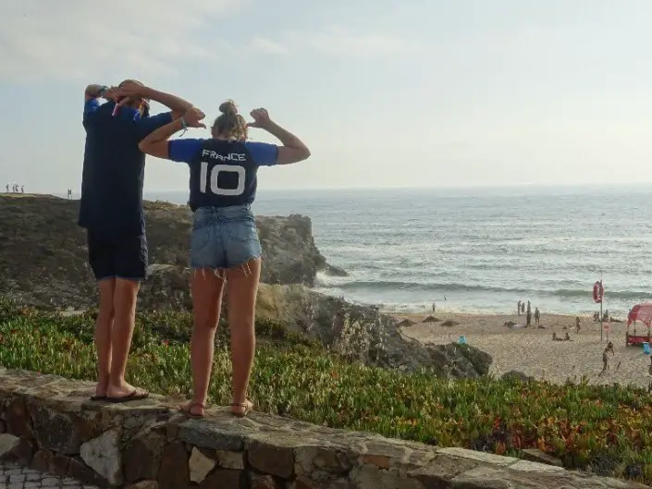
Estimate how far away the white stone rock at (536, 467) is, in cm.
377.9
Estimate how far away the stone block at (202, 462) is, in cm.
445.7
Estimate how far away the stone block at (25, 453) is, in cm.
541.8
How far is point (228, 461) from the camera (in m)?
4.35
